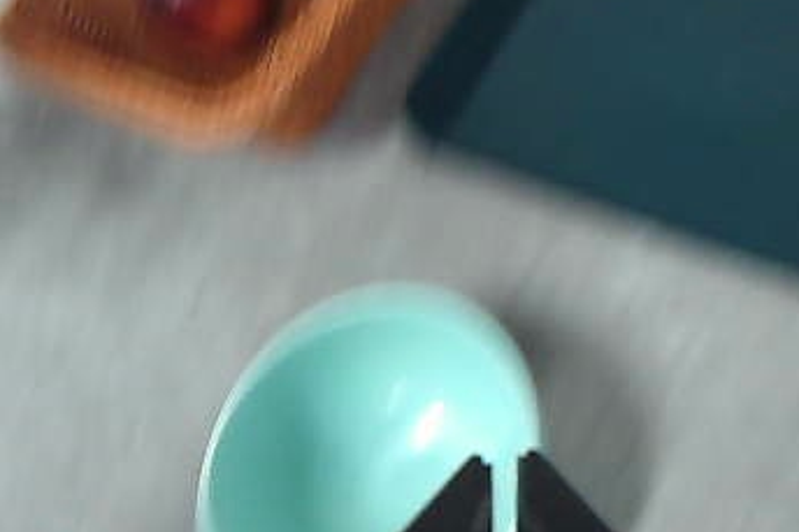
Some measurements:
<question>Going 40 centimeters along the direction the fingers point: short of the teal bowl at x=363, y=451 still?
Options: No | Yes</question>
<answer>No</answer>
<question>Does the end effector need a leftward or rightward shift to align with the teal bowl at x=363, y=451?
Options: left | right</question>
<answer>left</answer>
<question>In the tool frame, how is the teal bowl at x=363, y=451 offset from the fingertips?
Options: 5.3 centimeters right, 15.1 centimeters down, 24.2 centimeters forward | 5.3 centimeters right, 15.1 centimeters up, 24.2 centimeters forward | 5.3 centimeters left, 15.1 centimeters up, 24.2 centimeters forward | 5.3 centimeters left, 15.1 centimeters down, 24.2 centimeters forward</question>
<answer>5.3 centimeters left, 15.1 centimeters down, 24.2 centimeters forward</answer>
